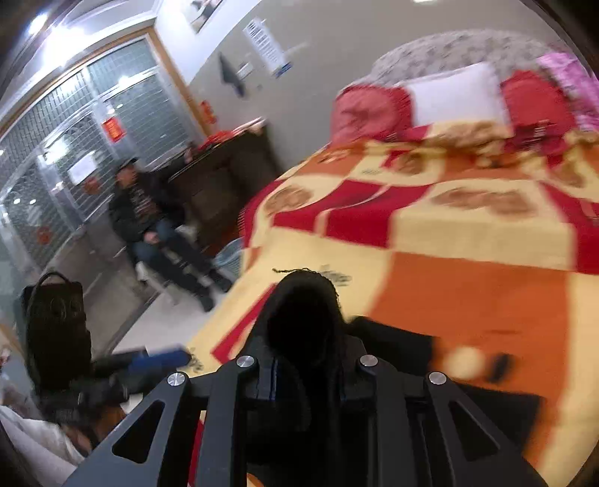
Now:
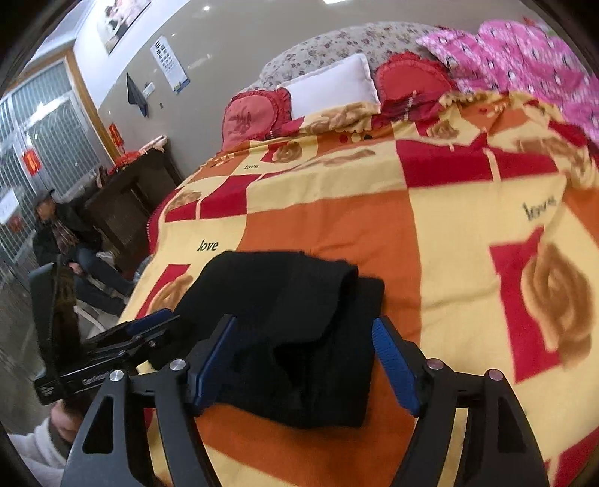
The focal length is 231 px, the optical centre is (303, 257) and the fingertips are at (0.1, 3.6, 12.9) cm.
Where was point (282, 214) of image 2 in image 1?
[443, 267]
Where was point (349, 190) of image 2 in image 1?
[523, 257]
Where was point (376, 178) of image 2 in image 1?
[553, 252]
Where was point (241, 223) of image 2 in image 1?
[382, 259]
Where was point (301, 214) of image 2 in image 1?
[467, 273]
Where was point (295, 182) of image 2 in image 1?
[464, 229]
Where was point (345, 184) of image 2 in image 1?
[519, 249]
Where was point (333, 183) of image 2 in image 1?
[507, 244]
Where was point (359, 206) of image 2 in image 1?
[532, 282]
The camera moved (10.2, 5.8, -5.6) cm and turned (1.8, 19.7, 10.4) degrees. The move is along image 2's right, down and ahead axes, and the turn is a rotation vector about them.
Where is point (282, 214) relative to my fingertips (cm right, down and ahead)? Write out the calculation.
Match in image 1: (443, 267)
Lens distortion: too large to triangulate
Depth ≈ 32.1 cm
Right of the camera = (x - centre x) · depth / focal length = (282 - 303) · 32.1 / 231 = -2.9 cm
Down from the camera = (y - centre y) · depth / focal length = (214 - 257) · 32.1 / 231 = -6.0 cm
Offset = (right, down, depth) - fingertips = (-2.9, -6.0, 32.1) - (0.1, 3.6, 12.9) = (-3.0, -9.6, 19.2) cm
Between the fingers? no
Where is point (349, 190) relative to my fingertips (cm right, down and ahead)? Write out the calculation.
Match in image 1: (523, 257)
Lens distortion: too large to triangulate
Depth ≈ 29.0 cm
Right of the camera ≈ 6.0 cm
Down from the camera ≈ -8.8 cm
Offset = (right, down, depth) - fingertips = (6.0, -8.8, 29.0) - (0.1, 3.6, 12.9) = (5.9, -12.4, 16.1) cm
Between the fingers? no
